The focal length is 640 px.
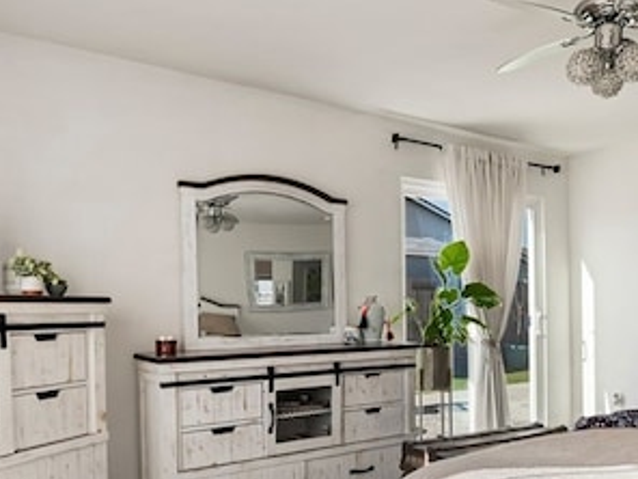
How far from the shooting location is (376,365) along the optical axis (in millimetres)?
3683

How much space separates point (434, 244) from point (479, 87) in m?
1.29

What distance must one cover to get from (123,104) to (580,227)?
11.8 ft

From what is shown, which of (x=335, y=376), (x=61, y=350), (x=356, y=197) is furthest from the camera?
(x=356, y=197)

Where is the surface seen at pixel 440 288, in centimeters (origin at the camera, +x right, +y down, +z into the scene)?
(91, 36, 461)

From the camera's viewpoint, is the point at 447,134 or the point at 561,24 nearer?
the point at 561,24

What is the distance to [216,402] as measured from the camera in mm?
3180

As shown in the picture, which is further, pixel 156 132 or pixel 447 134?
pixel 447 134

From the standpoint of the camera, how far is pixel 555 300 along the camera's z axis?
5130mm

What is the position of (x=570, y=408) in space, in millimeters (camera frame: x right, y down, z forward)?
(2127, 1424, 5051)

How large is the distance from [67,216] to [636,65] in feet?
8.75

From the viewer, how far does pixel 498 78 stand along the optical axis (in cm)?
362

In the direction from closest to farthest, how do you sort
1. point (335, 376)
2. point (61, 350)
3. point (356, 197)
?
point (61, 350) → point (335, 376) → point (356, 197)

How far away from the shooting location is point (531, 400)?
500 cm

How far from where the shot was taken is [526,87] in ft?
12.3

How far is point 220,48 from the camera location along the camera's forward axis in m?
3.42

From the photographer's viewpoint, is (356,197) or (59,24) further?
(356,197)

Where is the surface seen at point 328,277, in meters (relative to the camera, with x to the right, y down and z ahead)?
(0.08, 0.25, 4.07)

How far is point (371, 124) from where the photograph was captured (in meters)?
4.43

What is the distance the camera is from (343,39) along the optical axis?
323cm

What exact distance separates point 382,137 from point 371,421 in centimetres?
194

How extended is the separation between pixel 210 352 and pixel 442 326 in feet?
5.32

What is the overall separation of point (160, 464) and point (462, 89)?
2.63 meters
